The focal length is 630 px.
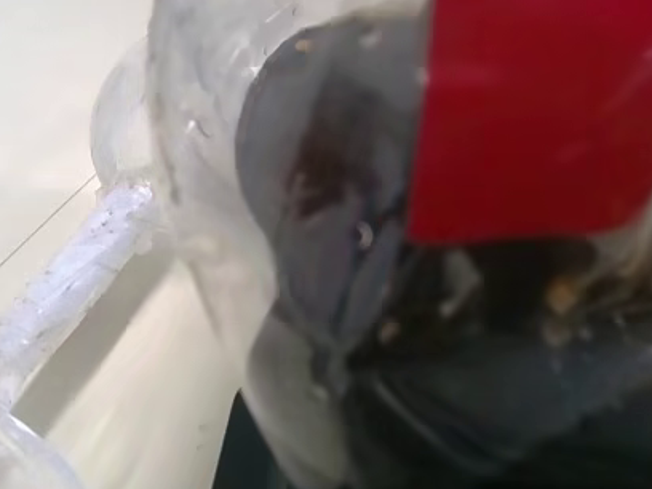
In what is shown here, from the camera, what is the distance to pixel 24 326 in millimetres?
154

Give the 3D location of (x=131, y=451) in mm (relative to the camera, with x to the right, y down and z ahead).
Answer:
(-51, 54, 174)

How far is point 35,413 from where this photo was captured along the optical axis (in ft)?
0.60

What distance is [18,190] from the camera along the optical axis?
10.30 inches

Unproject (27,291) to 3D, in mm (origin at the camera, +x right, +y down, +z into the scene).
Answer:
(-73, 11, 161)

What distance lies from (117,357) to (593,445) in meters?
0.15

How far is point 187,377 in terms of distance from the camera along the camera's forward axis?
18.9 centimetres

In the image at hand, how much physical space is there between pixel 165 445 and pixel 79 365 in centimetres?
4.1

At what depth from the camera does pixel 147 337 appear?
20.1 cm

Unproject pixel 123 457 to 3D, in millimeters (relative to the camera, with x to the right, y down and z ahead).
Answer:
(-52, 56, 173)

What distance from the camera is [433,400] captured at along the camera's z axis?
0.297ft

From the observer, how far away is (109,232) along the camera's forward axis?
177 mm

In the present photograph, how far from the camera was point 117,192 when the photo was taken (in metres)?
0.19

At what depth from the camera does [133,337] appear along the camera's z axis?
20.1 centimetres

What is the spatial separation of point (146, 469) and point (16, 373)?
0.137 feet
